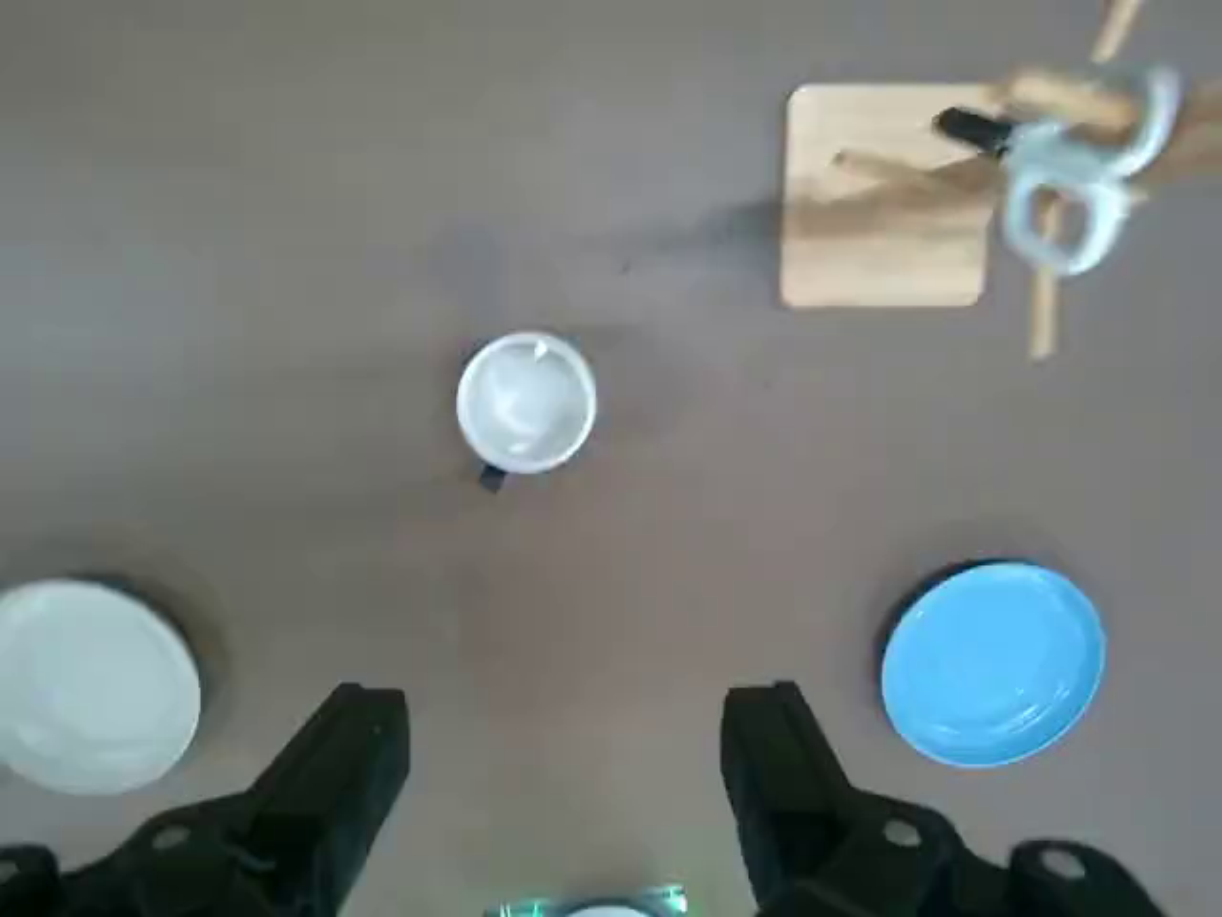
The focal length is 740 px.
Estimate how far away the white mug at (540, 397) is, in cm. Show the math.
Physical span ≈ 10.3 cm
Edges: (460, 428), (592, 378)
Span in pixels = √((592 - 460)² + (428 - 378)²) = 141 px
Distance from the camera = focal length · physical span / span in pixels = 740 · 10.3 / 141 = 54.1 cm
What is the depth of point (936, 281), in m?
0.575
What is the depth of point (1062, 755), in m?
0.699
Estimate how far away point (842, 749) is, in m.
0.693
